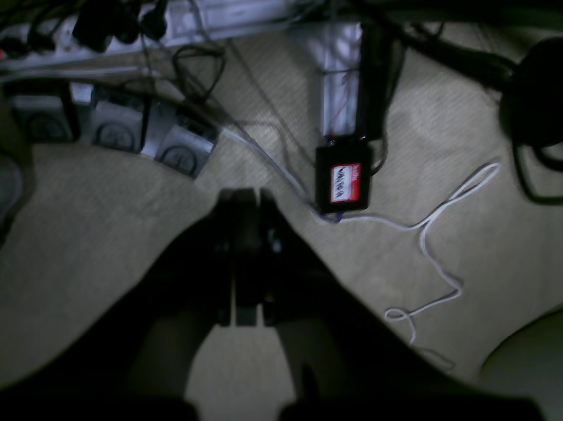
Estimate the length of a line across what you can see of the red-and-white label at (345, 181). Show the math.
Physical size ≈ 7.5 cm
Opposite edges: (344, 202), (346, 164)
Size in pixels = √((346 − 344)² + (202 − 164)²) = 38 px
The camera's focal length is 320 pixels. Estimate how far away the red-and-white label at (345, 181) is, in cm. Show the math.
Depth = focal length × physical size / size in pixels = 320 × 7.5 / 38 = 63.2 cm
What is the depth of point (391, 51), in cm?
51.5
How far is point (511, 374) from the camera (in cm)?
98.8
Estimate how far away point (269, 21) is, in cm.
48.2
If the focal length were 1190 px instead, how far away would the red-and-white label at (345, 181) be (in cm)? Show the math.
Depth = focal length × physical size / size in pixels = 1190 × 7.5 / 38 = 234.9 cm
